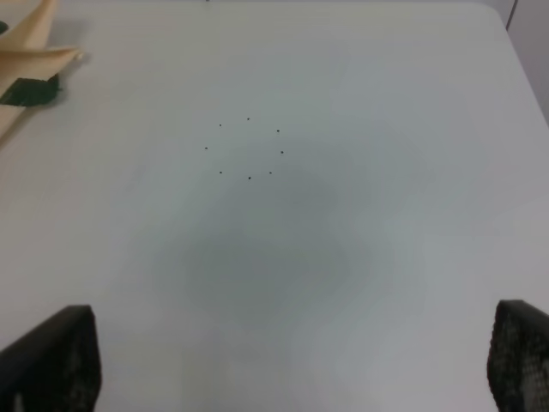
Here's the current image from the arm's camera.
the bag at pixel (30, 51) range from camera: 56.2 centimetres
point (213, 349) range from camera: 36.6 centimetres
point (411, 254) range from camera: 42.4 centimetres
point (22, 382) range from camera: 9.4 centimetres
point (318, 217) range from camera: 44.6 centimetres
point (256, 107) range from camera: 54.0 centimetres
